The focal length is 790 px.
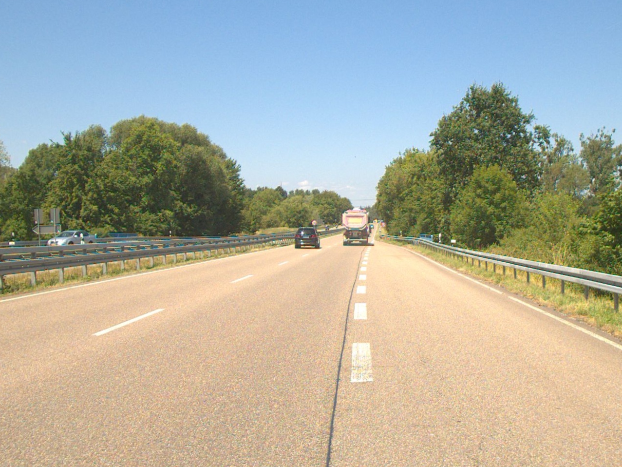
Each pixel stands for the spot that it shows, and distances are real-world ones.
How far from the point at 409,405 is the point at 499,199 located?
1733 inches

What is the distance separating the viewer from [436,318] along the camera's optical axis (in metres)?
13.9

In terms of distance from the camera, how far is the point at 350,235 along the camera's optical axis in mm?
78449

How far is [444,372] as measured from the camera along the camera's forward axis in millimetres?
8587

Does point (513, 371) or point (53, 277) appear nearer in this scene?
point (513, 371)

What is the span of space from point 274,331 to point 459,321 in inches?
135

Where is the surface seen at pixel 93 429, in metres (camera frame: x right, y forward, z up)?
(-1.67, 6.15, -1.43)

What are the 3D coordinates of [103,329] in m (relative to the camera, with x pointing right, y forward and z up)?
(-3.15, 12.14, -1.40)

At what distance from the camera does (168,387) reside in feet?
25.3

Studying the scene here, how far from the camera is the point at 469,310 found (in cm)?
1548

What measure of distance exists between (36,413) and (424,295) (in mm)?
13428

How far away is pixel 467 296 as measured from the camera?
1870cm

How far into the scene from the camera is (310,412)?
6700 millimetres

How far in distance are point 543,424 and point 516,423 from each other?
217mm

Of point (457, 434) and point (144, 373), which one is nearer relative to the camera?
point (457, 434)

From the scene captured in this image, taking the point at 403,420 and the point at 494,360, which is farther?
the point at 494,360

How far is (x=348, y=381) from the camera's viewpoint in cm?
807

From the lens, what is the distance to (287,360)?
9.33 meters

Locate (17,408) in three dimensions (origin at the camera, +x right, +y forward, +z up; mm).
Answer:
(-2503, 6868, -1425)

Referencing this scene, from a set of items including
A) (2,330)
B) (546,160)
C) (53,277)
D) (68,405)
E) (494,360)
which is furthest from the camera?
(546,160)

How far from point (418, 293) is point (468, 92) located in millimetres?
43211

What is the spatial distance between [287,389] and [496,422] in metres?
2.14

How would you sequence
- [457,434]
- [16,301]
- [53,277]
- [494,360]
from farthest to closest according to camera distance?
[53,277] > [16,301] > [494,360] > [457,434]
